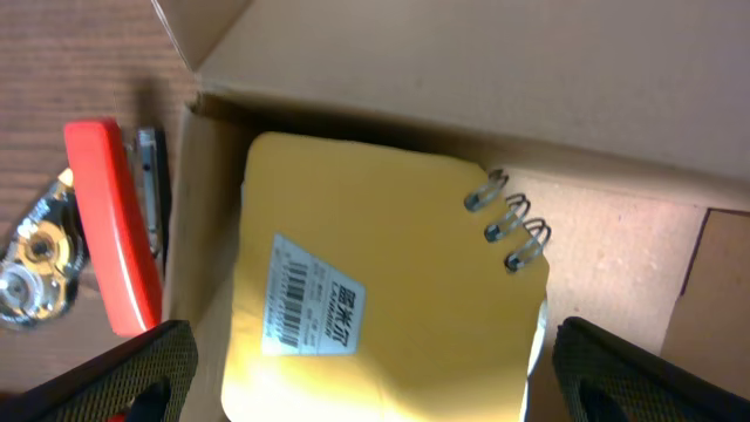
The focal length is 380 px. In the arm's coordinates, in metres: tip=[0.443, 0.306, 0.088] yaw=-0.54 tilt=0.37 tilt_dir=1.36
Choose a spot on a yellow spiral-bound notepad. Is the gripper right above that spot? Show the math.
Yellow spiral-bound notepad: pixel (383, 308)
Spot straight below the gripper: (370, 348)
Error right in the picture ≈ 0.003 m
Error up in the picture ≈ 0.012 m
Picture right, in the arm's axes = (cos(yaw), sin(yaw)) = (cos(-0.54), sin(-0.54)) = (0.858, -0.514)
Picture up, in the arm's axes = (-sin(yaw), cos(yaw)) = (0.514, 0.858)
Move = error right · picture right + error up · picture up = 0.003 · (0.858, -0.514) + 0.012 · (0.514, 0.858) = (0.009, 0.009) m
New position = tip + move = (0.443, 0.306) + (0.009, 0.009) = (0.452, 0.315) m
Length of the move = √(0.009² + 0.009²) = 0.013 m
Lined up (within 0.02 m)? 0.013 < 0.02, so yes
